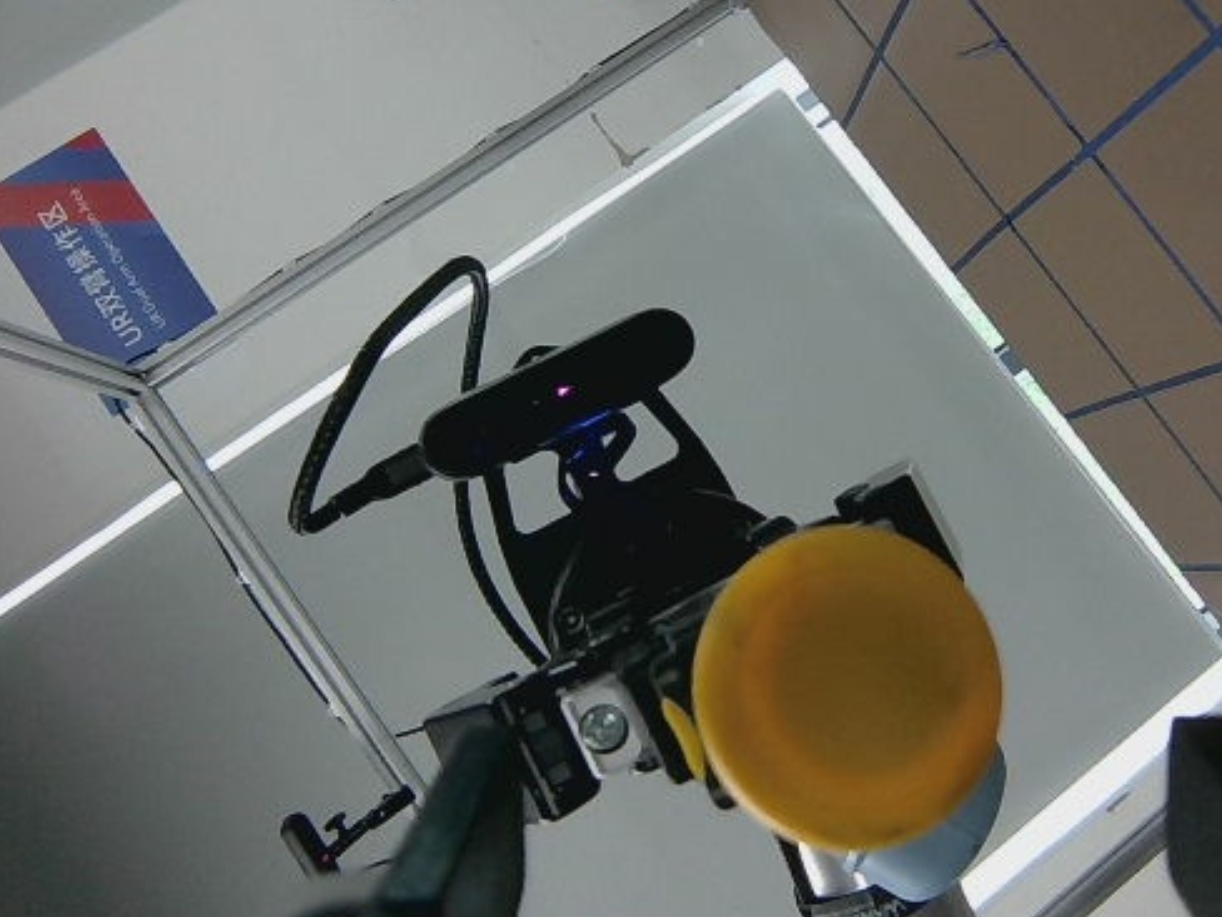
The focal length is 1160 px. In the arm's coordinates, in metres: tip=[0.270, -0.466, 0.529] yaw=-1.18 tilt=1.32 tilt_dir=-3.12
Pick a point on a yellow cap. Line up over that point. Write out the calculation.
Yellow cap: at (850, 677)
Spot straight below the gripper: right of the picture
Error right in the picture ≈ -0.008 m
Error up in the picture ≈ 0.012 m
Picture right, in the arm's axes = (cos(yaw), sin(yaw)) = (cos(-1.18), sin(-1.18)) = (0.381, -0.925)
Picture up, in the arm's axes = (-sin(yaw), cos(yaw)) = (0.925, 0.381)
Move = error right · picture right + error up · picture up = -0.008 · (0.381, -0.925) + 0.012 · (0.925, 0.381) = (0.008, 0.012) m
Target = tip + move = (0.270, -0.466) + (0.008, 0.012) = (0.278, -0.454) m
Length of the move = √(0.008² + 0.012²) = 0.014 m
Lined up to begin with (within 0.02 m)? 0.014 < 0.02, so yes
